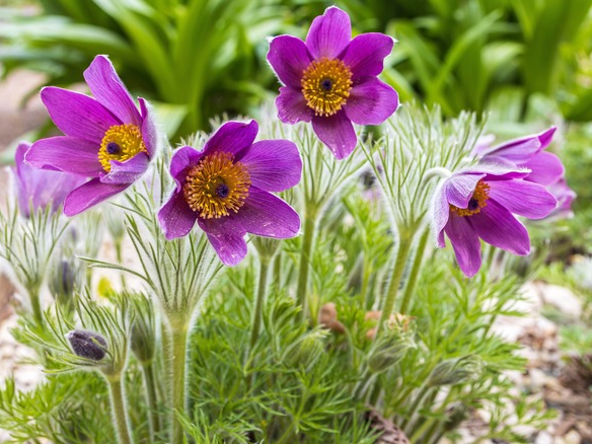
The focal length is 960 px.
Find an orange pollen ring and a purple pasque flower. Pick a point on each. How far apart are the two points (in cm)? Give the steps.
Orange pollen ring: pixel (217, 186), depth ≈ 34.9 cm
Purple pasque flower: pixel (95, 137), depth ≈ 36.5 cm
Difference across the image ≈ 5.2 cm
Depth difference = 36.5 - 34.9 = 1.6 cm
Total distance = √(difference across the image² + depth difference²) = √(5.2² + 1.6²) = 5.4 cm
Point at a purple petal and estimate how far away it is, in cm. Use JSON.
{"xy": [77, 114], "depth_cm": 36.1}
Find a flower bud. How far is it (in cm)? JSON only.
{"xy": [453, 371], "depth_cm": 43.3}
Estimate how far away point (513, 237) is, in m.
0.387
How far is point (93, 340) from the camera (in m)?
0.371
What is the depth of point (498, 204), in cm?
38.7
